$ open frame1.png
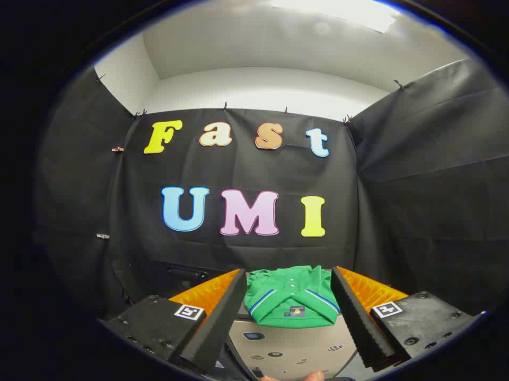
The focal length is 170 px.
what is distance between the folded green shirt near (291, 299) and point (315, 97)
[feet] 6.2
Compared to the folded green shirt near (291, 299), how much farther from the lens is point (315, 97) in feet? 3.9
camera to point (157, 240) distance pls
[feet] 3.1
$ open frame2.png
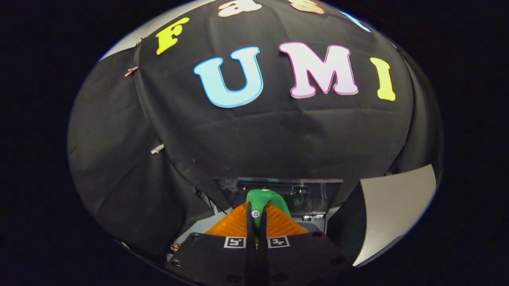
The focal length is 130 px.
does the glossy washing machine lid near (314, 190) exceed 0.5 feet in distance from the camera yep
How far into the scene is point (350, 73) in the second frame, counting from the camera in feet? 1.3
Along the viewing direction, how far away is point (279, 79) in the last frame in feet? 1.6
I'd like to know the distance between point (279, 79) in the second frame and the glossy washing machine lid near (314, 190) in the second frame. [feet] 1.6
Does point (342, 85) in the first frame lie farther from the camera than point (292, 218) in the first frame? yep
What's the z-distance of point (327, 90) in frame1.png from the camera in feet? 5.1
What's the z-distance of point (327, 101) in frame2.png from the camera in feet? 1.6
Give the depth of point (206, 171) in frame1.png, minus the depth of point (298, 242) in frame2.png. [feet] 3.5
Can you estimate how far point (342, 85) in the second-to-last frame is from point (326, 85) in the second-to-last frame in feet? 1.0
